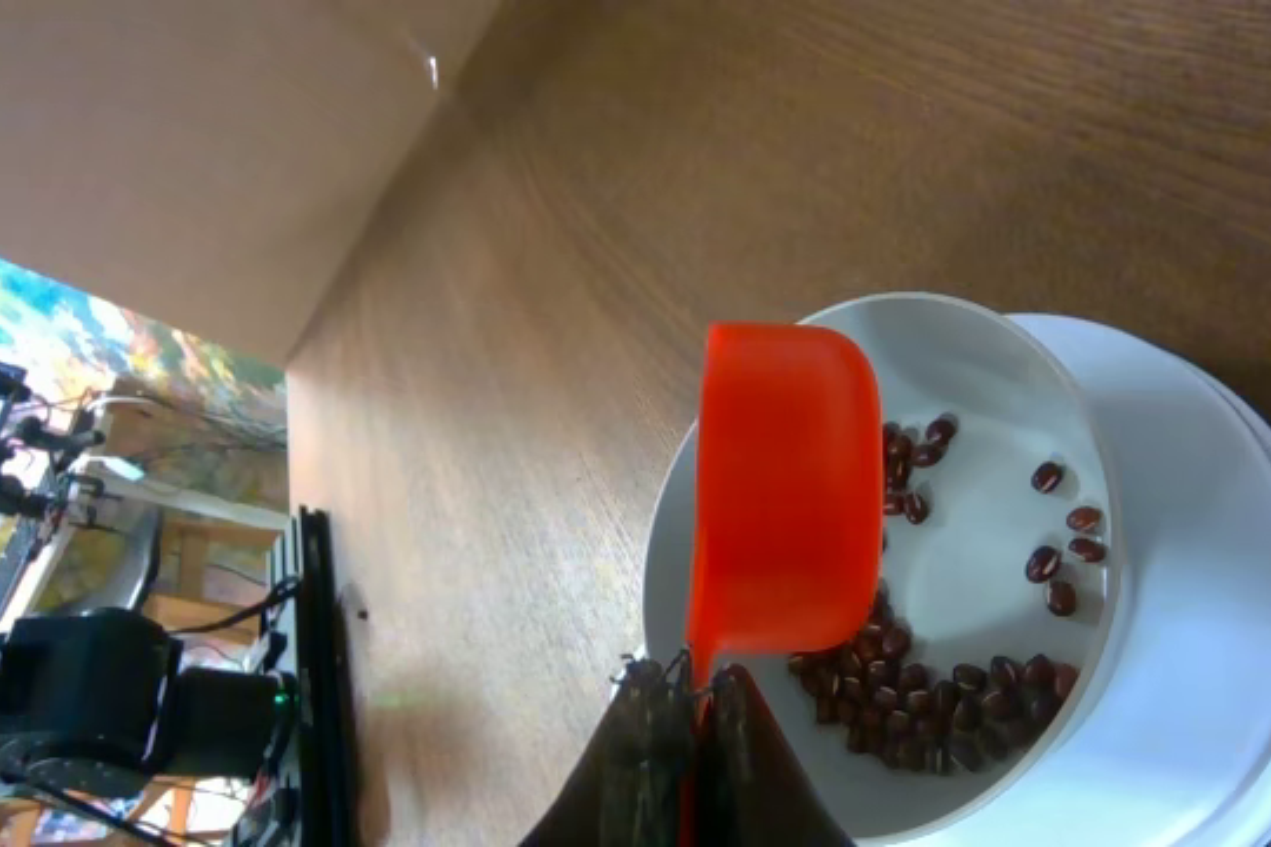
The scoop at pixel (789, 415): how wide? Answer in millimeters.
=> 23mm
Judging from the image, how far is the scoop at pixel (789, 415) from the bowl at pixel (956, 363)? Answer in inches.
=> 4.0in
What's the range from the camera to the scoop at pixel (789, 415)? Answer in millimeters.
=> 97mm
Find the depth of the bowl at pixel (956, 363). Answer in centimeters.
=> 18.5cm
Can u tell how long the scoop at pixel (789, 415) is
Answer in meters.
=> 0.043m
